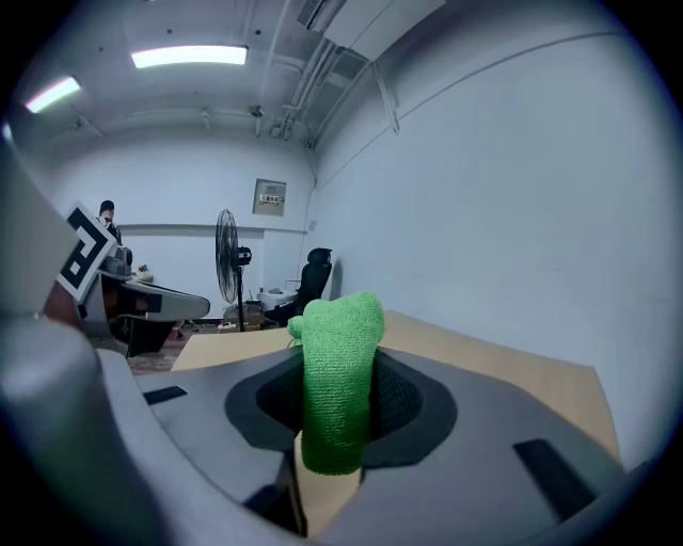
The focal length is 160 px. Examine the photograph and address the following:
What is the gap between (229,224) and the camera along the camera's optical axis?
119.1 cm

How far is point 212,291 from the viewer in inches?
80.05

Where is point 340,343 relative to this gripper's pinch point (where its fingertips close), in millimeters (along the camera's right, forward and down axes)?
(6, -31, -15)

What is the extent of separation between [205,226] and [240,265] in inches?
57.25

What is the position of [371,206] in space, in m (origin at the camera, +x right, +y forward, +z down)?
(0.232, 1.277, -0.493)

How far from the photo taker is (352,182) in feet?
5.004

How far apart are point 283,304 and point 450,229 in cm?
153.5

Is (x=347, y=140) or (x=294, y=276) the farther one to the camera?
(x=294, y=276)

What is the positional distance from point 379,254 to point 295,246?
1669 millimetres

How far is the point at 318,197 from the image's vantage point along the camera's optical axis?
7.620ft

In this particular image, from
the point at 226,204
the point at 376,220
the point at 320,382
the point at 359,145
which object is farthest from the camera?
the point at 226,204

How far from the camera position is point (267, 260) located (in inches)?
91.46

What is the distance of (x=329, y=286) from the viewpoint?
6.387ft

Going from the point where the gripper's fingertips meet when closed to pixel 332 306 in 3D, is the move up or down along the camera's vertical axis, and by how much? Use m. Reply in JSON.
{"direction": "up", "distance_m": 0.030}

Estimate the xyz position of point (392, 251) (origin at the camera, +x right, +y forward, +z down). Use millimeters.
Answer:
(333, 1082, -105)

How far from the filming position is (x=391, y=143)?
1.052m

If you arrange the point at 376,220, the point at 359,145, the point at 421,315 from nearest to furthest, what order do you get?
the point at 421,315, the point at 376,220, the point at 359,145

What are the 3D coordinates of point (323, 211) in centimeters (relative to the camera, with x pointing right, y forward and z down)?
(-26.8, 214.4, -74.8)

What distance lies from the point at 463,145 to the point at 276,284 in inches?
102.09

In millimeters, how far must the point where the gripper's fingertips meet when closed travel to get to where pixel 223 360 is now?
469

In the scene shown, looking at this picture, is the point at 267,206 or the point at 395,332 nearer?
the point at 395,332

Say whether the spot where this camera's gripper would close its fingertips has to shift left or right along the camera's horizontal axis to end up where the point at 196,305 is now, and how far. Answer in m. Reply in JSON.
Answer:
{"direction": "left", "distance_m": 0.162}

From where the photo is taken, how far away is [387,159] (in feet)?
3.578

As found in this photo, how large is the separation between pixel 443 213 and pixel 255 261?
7.914 feet

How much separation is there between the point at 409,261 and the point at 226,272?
141.3 centimetres

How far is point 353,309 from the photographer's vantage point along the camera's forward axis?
0.292 feet

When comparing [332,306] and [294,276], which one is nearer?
[332,306]
